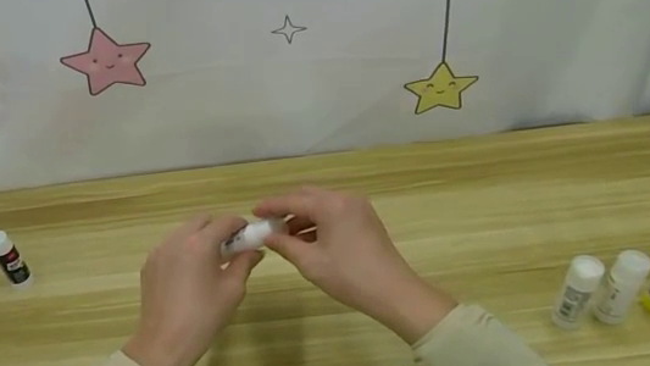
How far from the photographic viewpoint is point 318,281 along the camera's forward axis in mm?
477

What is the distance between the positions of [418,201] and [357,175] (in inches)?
3.42

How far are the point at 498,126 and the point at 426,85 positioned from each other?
0.139 metres

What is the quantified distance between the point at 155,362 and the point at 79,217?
385 mm

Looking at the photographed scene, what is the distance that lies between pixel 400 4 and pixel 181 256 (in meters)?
0.408

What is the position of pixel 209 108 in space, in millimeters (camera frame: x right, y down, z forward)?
(-149, -106, 759)

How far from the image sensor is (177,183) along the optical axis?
798 mm

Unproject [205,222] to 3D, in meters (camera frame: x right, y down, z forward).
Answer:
(-0.105, 0.039, 0.522)

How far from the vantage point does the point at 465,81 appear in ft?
2.511

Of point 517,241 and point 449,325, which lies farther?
point 517,241

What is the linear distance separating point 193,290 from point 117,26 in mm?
360

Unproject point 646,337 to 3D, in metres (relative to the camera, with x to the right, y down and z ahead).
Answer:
(0.290, 0.154, 0.616)

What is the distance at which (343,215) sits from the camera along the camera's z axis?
47.6cm

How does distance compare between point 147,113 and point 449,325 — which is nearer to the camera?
point 449,325

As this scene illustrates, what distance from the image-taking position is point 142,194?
2.571ft

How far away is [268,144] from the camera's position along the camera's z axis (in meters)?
0.817

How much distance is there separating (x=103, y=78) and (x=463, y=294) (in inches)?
19.05

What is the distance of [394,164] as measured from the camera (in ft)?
2.618

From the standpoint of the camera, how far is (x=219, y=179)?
79.6 centimetres

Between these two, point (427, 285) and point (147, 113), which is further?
point (147, 113)

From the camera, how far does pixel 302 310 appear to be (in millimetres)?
638
